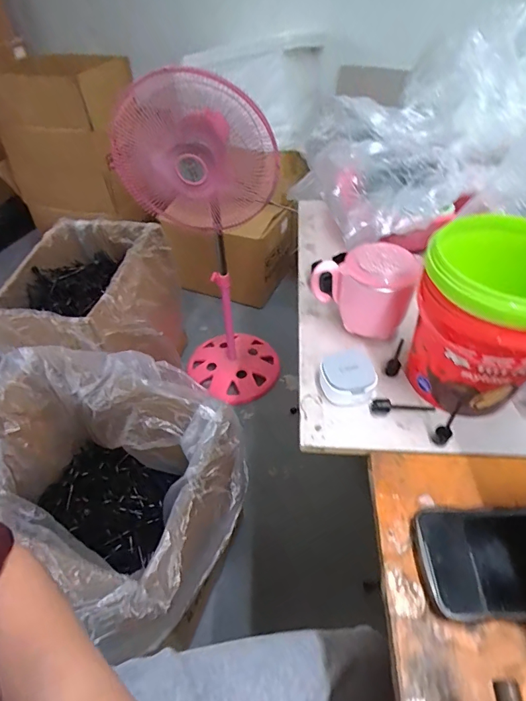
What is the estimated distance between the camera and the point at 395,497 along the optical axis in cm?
35.9

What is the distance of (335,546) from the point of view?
1.135 m

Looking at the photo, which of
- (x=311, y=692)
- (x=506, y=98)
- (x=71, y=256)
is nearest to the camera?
(x=311, y=692)

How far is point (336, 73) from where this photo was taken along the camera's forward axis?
153.4 cm

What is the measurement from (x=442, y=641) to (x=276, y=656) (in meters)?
0.208

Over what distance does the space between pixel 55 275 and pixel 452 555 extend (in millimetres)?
1166

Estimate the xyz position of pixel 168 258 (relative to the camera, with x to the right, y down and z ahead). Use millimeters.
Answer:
(-276, -268, 1236)

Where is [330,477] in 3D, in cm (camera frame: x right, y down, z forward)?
(18.4, 34.4, 114.7)

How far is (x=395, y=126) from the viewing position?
671 millimetres

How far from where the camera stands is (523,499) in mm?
357

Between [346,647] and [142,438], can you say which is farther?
[142,438]

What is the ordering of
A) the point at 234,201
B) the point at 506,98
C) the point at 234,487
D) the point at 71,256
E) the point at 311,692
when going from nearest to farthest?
the point at 311,692, the point at 506,98, the point at 234,487, the point at 234,201, the point at 71,256

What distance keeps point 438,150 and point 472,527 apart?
0.475 metres

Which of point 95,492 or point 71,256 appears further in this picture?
point 71,256

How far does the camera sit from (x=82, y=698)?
192 millimetres

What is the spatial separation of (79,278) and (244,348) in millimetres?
548

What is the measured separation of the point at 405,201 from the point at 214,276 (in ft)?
2.341

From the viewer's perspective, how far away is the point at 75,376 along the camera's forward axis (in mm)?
773

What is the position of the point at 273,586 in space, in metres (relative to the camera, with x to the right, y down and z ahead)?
(0.027, 0.624, 1.117)

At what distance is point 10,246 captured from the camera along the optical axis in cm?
194.3

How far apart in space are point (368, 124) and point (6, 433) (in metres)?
0.820

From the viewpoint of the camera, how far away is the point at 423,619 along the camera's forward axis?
11.74 inches

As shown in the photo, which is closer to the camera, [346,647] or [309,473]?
[346,647]
